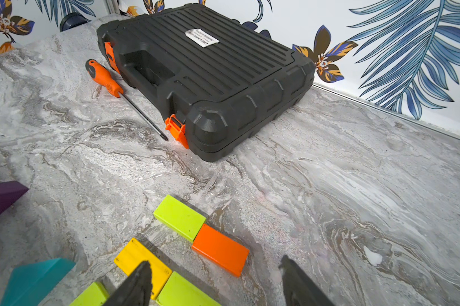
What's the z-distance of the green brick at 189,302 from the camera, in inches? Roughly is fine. About 7 inches.
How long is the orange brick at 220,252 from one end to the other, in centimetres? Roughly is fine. About 6 centimetres, I think.
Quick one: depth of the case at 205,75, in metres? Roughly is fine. About 0.31 metres from the camera.
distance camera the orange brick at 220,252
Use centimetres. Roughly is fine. Looks like 21 centimetres.
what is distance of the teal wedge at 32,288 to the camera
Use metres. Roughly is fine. The camera is 0.18 metres from the teal wedge at 32,288.
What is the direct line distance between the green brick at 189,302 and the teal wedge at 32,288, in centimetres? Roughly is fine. I'd say 15 centimetres.
